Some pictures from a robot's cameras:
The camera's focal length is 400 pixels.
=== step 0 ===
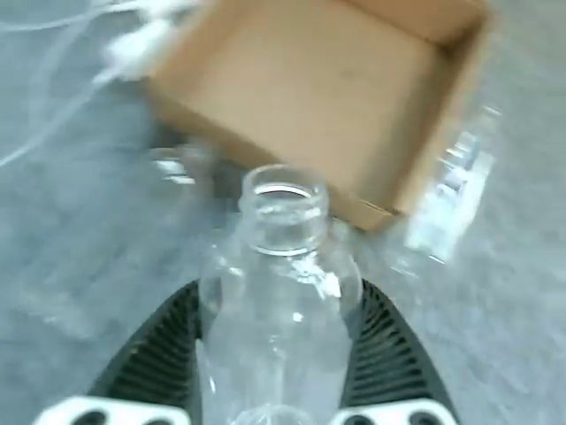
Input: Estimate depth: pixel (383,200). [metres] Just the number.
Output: 0.234
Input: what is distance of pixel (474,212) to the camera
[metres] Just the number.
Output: 0.246
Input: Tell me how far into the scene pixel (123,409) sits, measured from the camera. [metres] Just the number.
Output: 0.074
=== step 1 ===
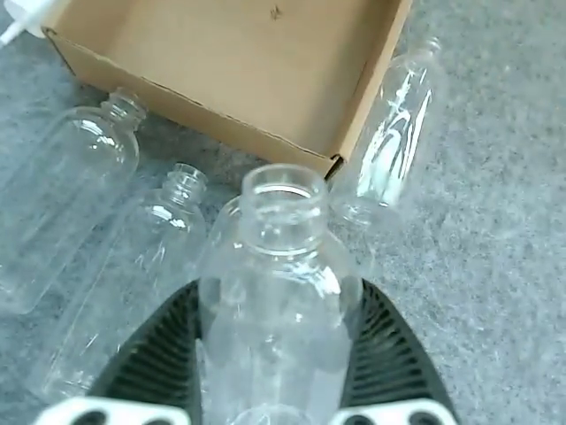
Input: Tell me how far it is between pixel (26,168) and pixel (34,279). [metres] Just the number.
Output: 0.058
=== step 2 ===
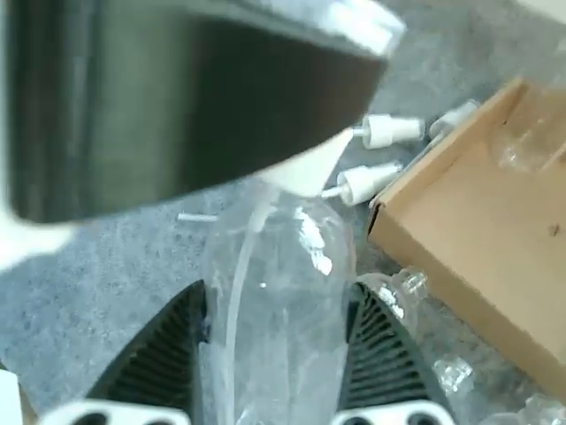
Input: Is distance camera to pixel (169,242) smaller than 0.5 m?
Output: yes
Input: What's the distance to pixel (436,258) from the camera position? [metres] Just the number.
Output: 0.208
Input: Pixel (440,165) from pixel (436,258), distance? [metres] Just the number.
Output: 0.084
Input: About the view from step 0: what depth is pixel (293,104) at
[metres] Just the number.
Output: 0.254
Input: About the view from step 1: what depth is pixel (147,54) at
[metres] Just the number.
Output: 0.229
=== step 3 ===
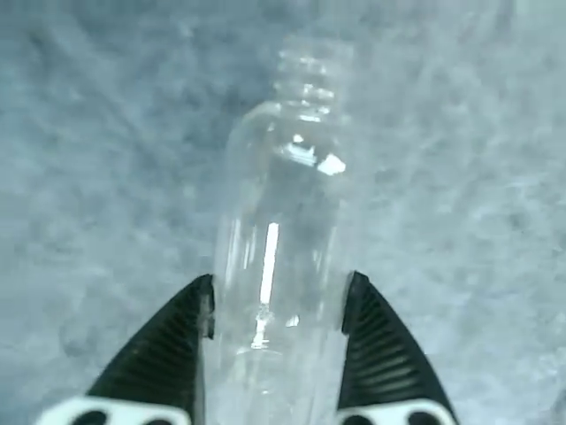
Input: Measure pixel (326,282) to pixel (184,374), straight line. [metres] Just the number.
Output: 0.059
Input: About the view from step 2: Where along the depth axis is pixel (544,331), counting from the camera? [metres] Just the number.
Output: 0.226
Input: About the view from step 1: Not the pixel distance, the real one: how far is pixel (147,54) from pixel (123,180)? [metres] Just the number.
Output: 0.076
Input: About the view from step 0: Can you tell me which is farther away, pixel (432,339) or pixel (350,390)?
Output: pixel (432,339)
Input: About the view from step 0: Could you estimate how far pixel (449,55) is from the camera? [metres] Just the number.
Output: 0.274
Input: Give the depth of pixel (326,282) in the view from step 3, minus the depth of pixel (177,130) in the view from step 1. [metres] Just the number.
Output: -0.091
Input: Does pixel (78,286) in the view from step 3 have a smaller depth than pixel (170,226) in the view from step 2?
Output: yes
